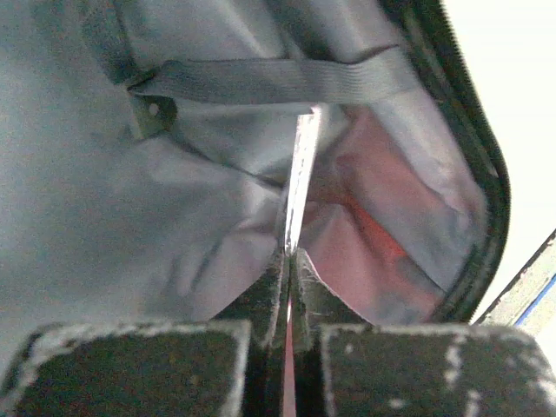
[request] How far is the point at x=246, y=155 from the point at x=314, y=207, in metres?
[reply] 0.066
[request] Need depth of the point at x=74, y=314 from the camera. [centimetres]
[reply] 21.0
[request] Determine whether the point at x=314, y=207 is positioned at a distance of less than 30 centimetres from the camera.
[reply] Yep
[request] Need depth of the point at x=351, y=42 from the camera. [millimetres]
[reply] 164
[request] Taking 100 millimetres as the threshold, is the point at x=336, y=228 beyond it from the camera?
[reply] Yep
